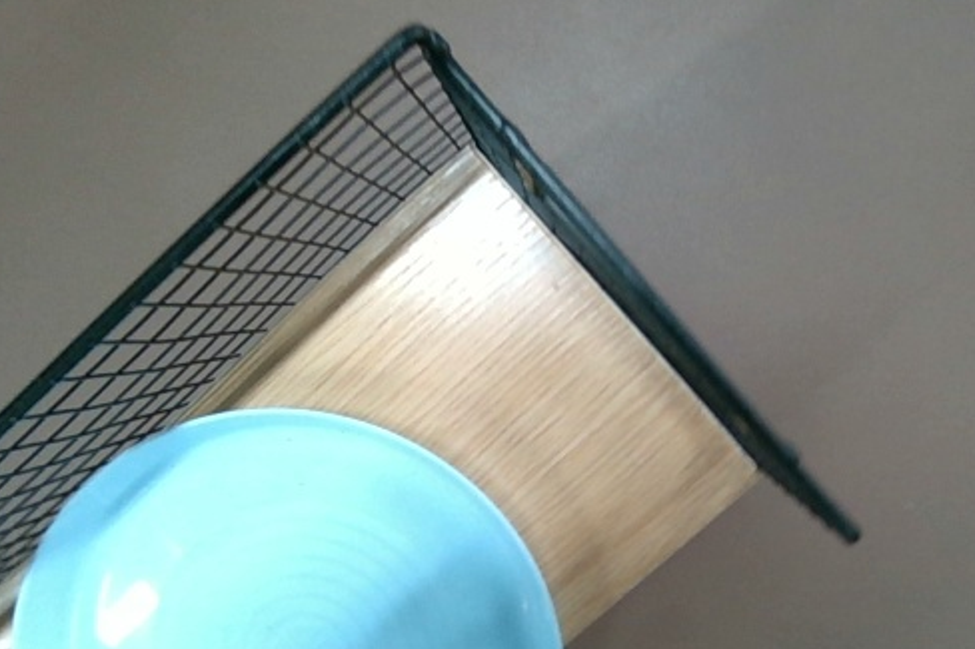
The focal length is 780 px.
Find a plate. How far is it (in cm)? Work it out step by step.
Position in the image: (242, 540)
Edges: (14, 645), (560, 645)
Apparent size = 560 - 14 = 546 px
Real size: about 18.1 cm
Depth = focal length * real size / apparent size = 780 * 18.1 / 546 = 25.9 cm
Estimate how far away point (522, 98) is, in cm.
40.8
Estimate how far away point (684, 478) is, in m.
0.273
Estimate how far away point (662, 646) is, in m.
0.450
